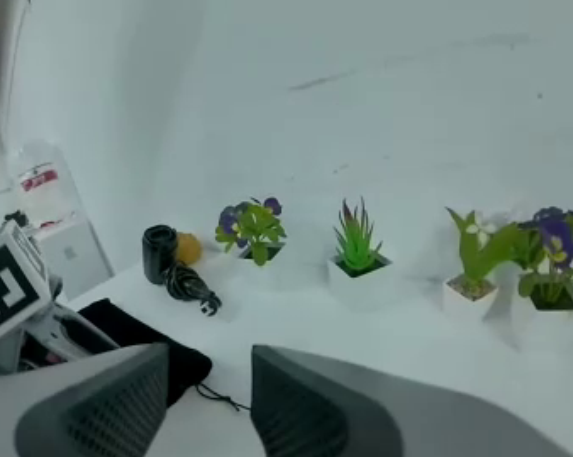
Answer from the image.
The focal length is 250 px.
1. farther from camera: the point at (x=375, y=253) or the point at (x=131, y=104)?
The point at (x=131, y=104), I'd say.
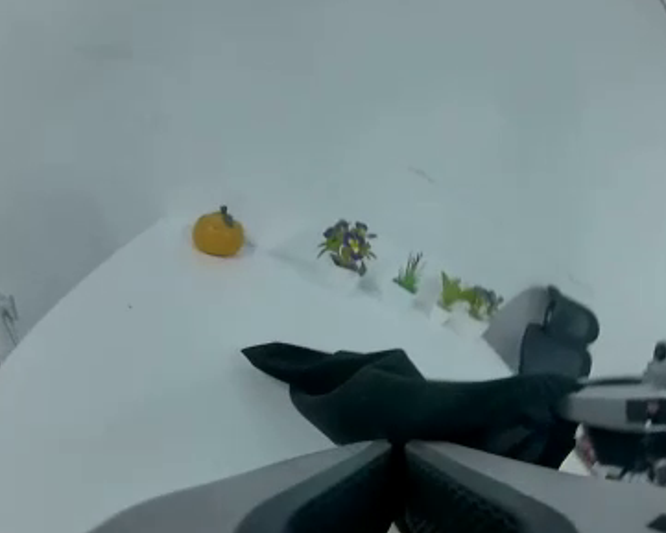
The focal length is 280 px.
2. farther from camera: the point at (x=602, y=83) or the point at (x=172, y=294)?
The point at (x=602, y=83), I'd say.
